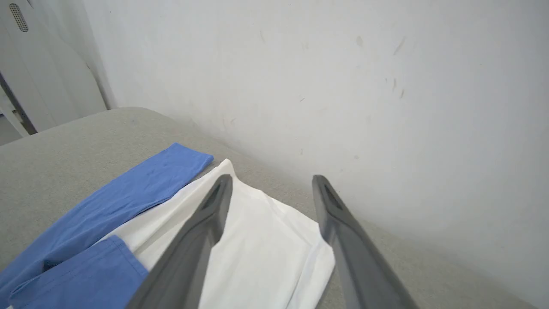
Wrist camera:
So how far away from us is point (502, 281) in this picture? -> Approximately 39.6cm.
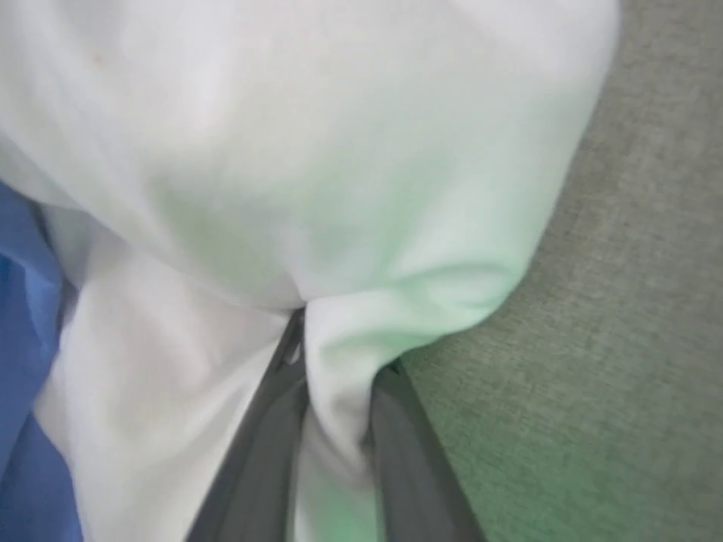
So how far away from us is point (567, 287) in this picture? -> Approximately 9.2cm.
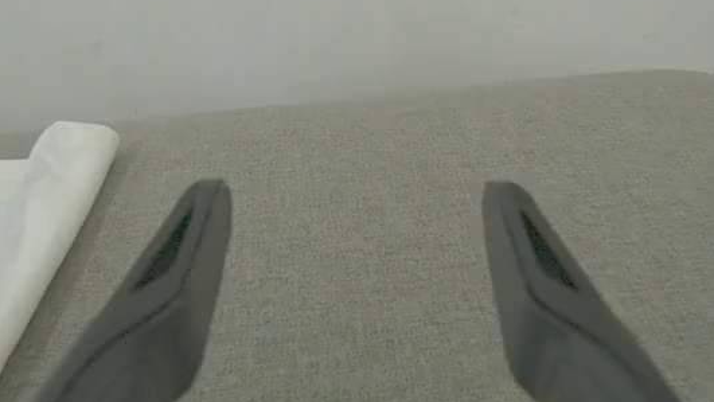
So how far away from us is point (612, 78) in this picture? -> Approximately 42.5cm.
